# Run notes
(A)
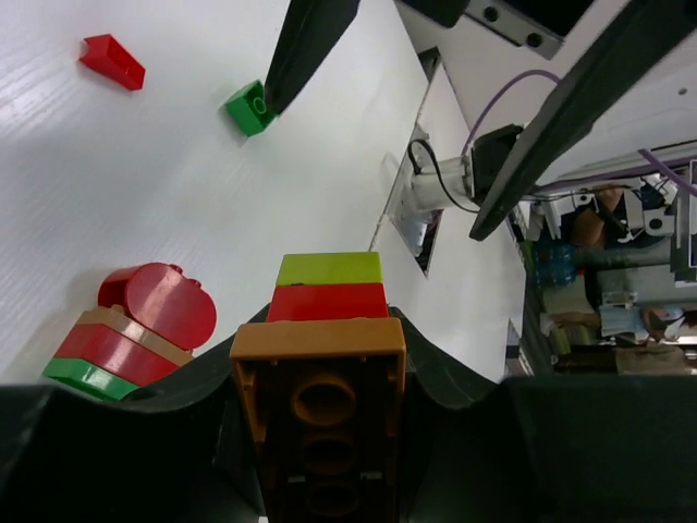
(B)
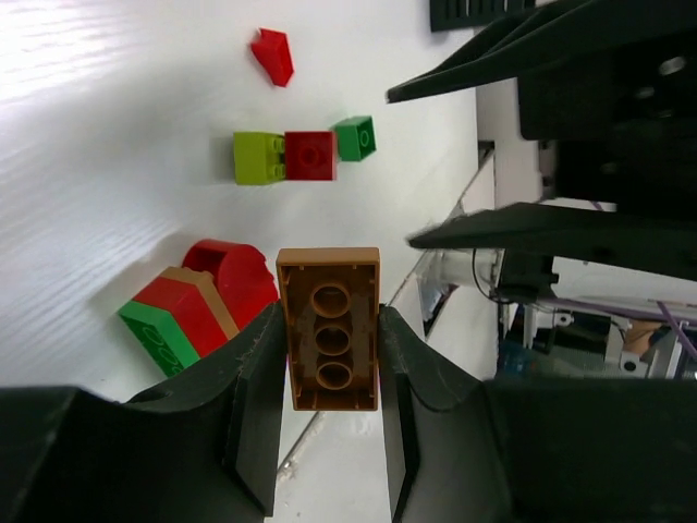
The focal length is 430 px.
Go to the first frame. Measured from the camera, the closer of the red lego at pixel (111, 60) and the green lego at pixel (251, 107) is the red lego.
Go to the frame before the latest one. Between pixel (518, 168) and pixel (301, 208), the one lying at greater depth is pixel (301, 208).
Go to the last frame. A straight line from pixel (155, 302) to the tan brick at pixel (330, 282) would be 5 in long.
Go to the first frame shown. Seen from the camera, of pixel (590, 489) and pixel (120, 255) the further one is pixel (120, 255).
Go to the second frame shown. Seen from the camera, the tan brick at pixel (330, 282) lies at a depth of 5 in.
